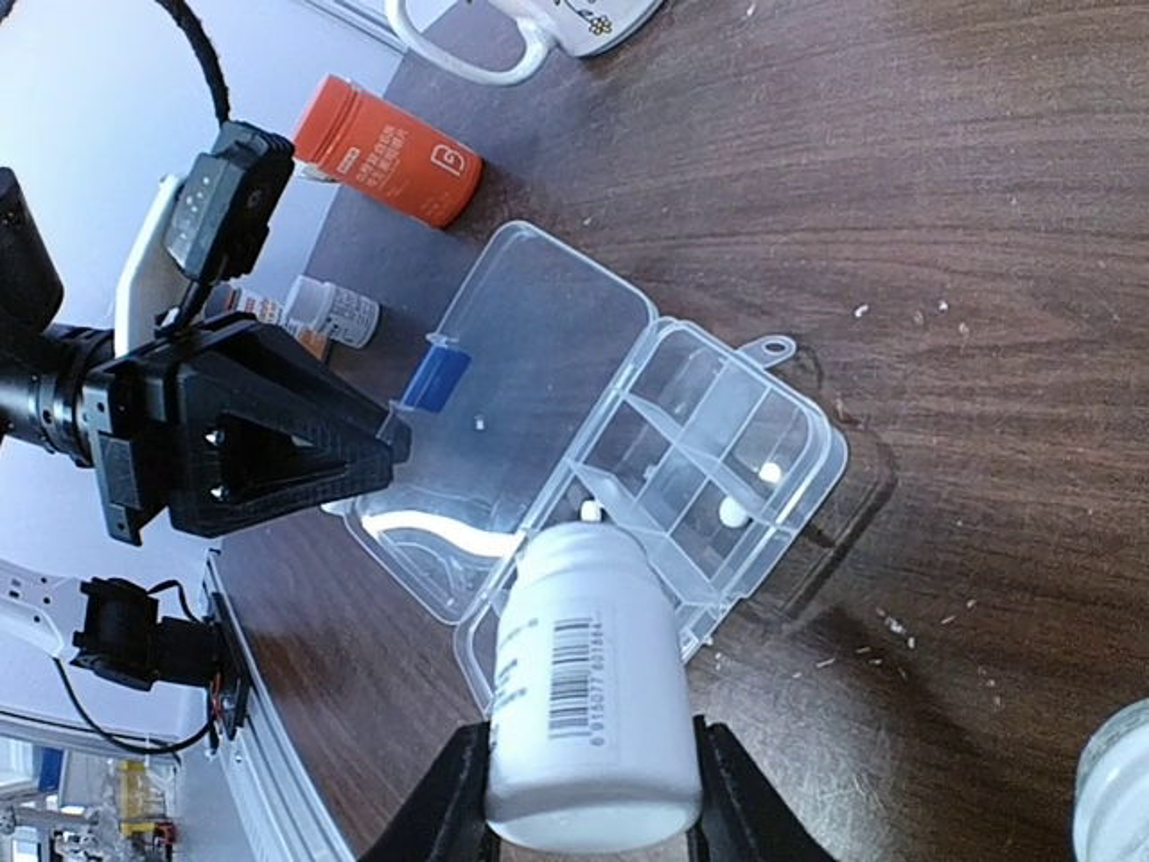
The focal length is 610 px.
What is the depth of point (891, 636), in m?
0.111
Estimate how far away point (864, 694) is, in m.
0.112
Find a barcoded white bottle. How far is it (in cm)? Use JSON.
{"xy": [593, 731], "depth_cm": 7.2}
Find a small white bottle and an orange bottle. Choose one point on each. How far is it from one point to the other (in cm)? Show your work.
Small white bottle: at (345, 315), depth ≈ 36.7 cm
Orange bottle: at (368, 144), depth ≈ 28.7 cm
Offset in the image plane ≈ 8.7 cm
Depth offset = 36.7 - 28.7 = 8.0 cm
Straight-line distance = √(offset in the image plane² + depth offset²) = √(8.7² + 8.0²) = 11.8 cm
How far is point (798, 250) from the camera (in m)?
0.158
